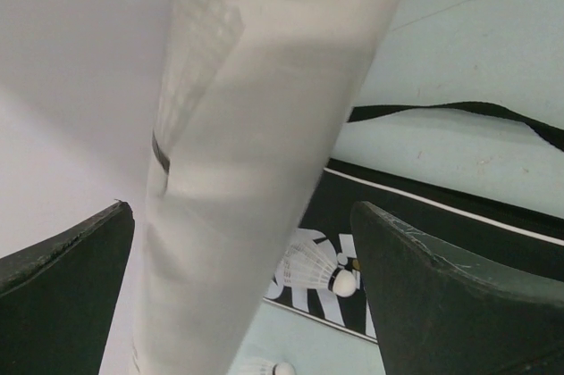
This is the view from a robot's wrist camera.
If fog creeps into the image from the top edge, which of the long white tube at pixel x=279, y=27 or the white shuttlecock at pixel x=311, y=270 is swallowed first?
the long white tube

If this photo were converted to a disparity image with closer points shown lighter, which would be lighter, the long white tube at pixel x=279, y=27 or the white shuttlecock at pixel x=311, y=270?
the long white tube

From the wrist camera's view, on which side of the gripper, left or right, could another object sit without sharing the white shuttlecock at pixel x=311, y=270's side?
left

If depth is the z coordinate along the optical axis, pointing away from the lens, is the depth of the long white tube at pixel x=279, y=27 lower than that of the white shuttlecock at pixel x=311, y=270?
yes

